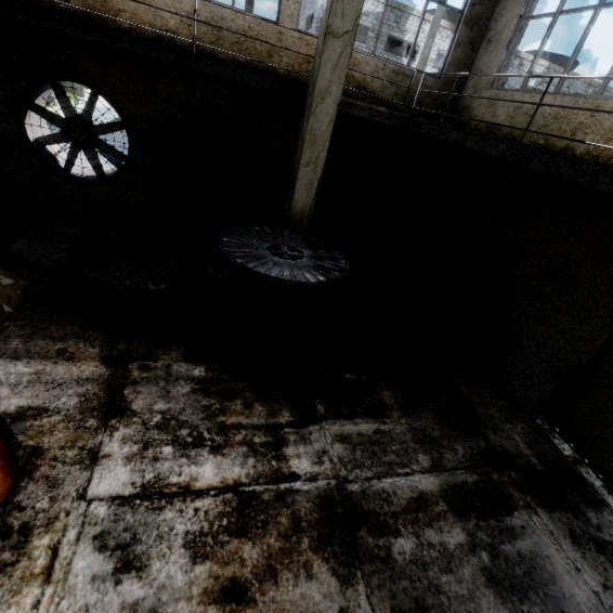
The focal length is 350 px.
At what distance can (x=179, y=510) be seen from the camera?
367 centimetres

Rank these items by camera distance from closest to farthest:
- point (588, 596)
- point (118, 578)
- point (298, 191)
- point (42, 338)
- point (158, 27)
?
1. point (118, 578)
2. point (588, 596)
3. point (42, 338)
4. point (298, 191)
5. point (158, 27)

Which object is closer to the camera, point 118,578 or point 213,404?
point 118,578

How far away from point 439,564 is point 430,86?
32.0 feet

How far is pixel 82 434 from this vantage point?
13.6 feet

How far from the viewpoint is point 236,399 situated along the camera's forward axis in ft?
16.8

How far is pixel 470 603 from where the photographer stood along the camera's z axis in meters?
3.47

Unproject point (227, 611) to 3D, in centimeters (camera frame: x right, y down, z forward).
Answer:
(-69, 272, 305)

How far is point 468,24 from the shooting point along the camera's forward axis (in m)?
8.05

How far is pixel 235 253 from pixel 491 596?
5.12m

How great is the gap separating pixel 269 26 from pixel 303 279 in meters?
6.07

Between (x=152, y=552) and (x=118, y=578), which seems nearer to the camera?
(x=118, y=578)

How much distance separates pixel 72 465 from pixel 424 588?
13.1 feet

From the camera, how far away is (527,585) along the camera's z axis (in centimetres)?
374

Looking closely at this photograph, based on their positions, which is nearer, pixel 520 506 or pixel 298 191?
pixel 520 506

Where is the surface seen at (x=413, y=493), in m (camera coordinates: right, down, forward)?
(1.39, 2.43, 4.40)

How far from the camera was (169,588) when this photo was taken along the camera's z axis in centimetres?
310

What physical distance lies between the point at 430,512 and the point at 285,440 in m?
2.03

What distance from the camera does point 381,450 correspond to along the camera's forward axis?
488 centimetres

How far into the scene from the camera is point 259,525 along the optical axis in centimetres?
370

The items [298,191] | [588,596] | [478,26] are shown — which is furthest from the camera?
[478,26]

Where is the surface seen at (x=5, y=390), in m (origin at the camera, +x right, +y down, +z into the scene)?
(-3.77, 1.06, 4.45)

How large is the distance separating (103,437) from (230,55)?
772 cm
